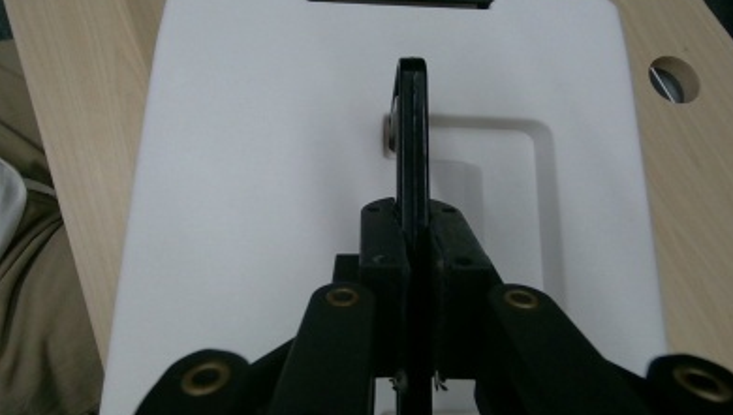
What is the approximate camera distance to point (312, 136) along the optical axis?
0.124m

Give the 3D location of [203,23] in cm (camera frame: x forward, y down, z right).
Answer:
(13.3, -6.1, -5.4)

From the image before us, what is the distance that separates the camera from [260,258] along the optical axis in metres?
0.112

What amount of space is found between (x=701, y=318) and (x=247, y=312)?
0.368 metres

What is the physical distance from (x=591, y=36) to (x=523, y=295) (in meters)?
0.111

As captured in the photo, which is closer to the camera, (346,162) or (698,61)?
(346,162)

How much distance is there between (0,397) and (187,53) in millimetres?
366

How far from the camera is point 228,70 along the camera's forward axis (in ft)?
0.423

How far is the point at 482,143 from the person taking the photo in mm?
130

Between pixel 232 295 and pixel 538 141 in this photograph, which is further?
pixel 538 141

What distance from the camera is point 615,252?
0.120m

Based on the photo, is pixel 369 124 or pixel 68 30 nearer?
pixel 369 124

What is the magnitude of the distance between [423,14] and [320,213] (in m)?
0.077

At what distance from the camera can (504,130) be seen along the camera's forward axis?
131 mm

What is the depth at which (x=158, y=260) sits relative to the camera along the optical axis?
0.110 m

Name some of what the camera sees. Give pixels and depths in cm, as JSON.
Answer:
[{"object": "handle", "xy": [412, 136], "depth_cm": 9.6}]

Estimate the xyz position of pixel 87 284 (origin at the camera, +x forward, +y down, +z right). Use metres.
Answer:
(0.282, 0.053, -0.194)

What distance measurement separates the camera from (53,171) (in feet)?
0.985
